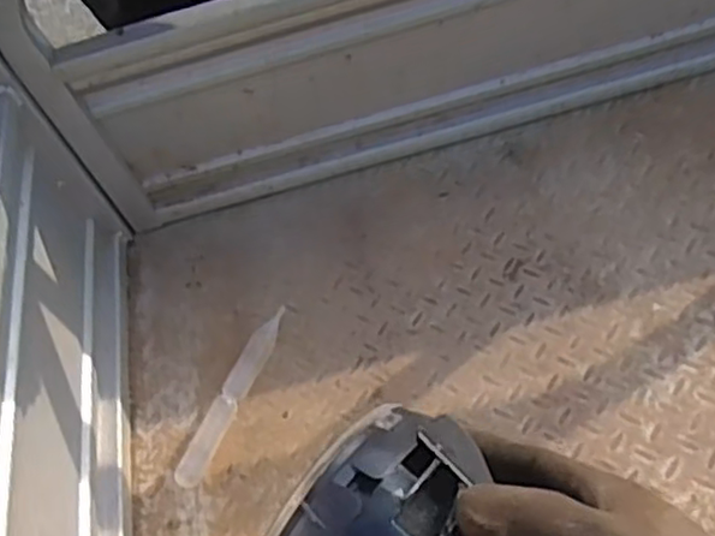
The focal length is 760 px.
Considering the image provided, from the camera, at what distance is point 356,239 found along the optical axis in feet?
3.31

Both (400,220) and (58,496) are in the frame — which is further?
(400,220)

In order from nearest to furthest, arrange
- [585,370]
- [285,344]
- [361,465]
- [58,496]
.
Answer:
[361,465] < [58,496] < [585,370] < [285,344]

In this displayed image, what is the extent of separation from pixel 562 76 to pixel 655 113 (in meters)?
0.14

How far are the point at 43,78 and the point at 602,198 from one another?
696 mm

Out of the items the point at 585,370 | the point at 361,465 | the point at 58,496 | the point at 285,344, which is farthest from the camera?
the point at 285,344

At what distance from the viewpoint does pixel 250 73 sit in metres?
0.96

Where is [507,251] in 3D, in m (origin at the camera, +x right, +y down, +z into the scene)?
(0.189, -0.020, 0.960)

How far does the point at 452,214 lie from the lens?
3.303ft

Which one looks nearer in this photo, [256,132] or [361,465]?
[361,465]

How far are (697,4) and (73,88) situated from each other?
79.3 centimetres

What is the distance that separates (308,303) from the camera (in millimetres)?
975

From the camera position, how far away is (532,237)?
967 mm

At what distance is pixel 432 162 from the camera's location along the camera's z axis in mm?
1067

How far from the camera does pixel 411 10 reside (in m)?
0.92

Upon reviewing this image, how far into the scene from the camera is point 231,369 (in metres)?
0.94

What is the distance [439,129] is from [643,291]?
35.6 cm

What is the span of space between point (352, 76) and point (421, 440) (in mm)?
749

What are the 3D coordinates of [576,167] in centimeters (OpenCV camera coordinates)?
(29.1, -13.4, 101.6)

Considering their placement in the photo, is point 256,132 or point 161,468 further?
point 256,132

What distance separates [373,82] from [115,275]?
1.443ft

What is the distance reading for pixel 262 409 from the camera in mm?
900

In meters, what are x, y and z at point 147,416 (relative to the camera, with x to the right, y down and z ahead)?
(-0.258, 0.182, 0.937)
